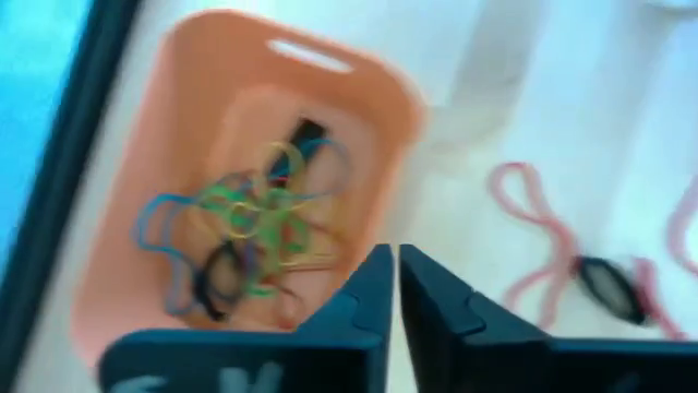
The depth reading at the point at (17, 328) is 249 mm.
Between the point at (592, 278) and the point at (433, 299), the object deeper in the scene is the point at (592, 278).
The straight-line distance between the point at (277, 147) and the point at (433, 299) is 198 mm.
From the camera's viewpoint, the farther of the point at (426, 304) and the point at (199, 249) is the point at (199, 249).
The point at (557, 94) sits 258 mm from the camera.
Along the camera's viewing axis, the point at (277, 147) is 248 mm out.
